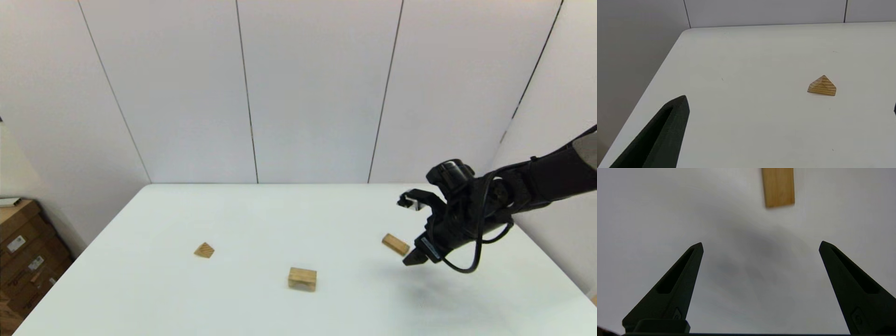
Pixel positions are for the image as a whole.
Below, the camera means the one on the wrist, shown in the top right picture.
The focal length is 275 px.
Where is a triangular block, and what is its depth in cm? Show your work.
Position in the image: (822, 86)
Endpoints: (811, 83), (835, 86)
Apparent size = √((835 − 811)² + (86 − 83)²) = 24 px
True size ≈ 4.2 cm
Distance = focal length × true size ÷ apparent size = 275 × 4.2 ÷ 24 = 48.1 cm
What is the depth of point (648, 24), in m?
0.71
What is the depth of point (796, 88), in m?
0.49
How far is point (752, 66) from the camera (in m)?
0.56
